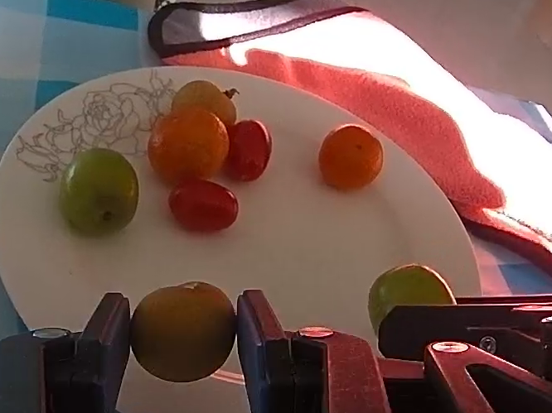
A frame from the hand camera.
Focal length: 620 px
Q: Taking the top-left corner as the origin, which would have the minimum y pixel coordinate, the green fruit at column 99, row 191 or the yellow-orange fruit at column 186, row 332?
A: the green fruit
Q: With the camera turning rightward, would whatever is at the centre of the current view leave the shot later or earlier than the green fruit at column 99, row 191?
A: later
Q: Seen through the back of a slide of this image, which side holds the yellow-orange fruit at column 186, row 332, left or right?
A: right
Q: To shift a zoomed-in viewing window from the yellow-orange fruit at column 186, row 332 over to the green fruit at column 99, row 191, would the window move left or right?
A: left
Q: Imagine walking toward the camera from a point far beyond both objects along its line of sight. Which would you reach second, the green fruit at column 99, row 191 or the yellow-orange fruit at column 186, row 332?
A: the yellow-orange fruit
